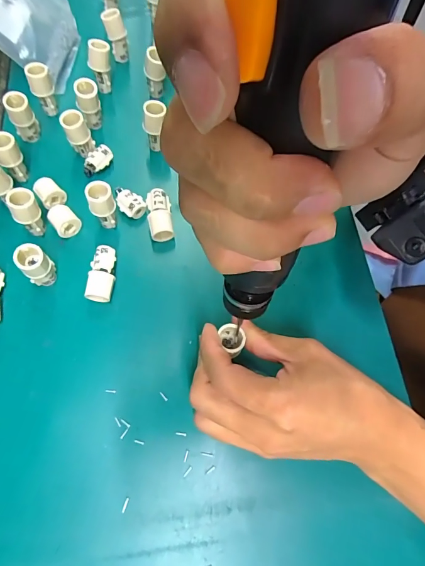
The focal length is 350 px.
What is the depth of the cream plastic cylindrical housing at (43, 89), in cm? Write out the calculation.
Endpoints: (33, 62), (51, 116)
Physical size: about 5.2 cm
Size in the image = sqrt((51 - 33)^2 + (116 - 62)^2) = 57 px
Depth = focal length * physical size / size in the image = 350 * 5.2 / 57 = 31.9 cm
